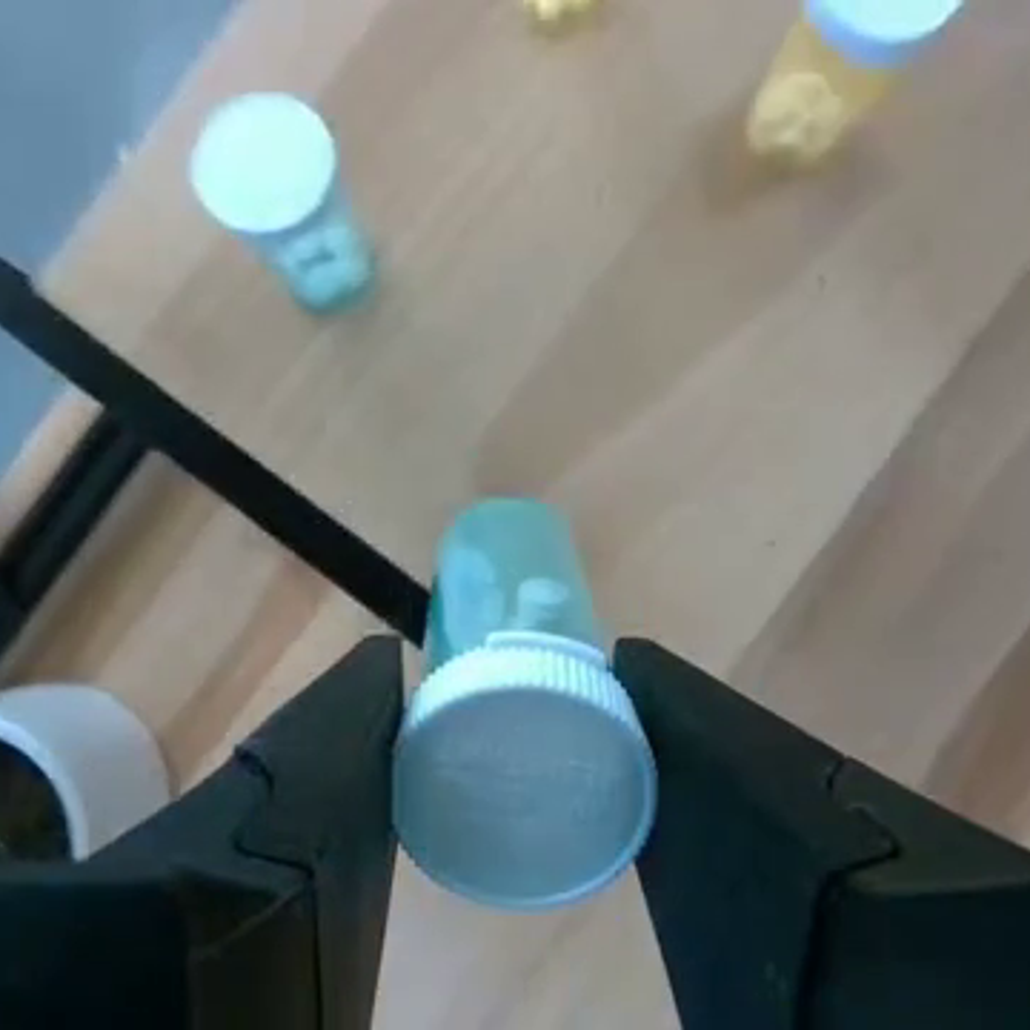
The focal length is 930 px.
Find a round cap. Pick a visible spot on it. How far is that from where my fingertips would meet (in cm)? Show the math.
Where the fingertips would meet: at (523, 684), depth ≈ 11.0 cm
Round cap: at (264, 155), depth ≈ 16.8 cm
Forward = object depth - fingertip depth = 16.8 - 11.0 = 5.8 cm
Right of the fingertips ≈ -4.2 cm
Down from the fingertips ≈ -8.6 cm
Straight-line distance = √(forward² + right² + down²) = √(5.8² + (-4.2)² + (-8.6)²) = 11.2 cm
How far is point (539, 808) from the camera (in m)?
0.088
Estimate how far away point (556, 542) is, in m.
0.142
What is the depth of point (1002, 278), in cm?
21.6
